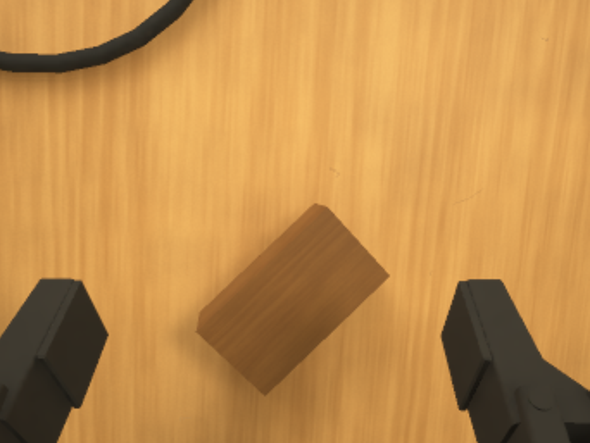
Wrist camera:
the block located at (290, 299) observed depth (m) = 0.164
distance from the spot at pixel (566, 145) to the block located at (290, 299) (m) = 0.139
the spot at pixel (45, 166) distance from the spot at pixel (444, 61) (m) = 0.159
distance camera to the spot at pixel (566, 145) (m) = 0.200
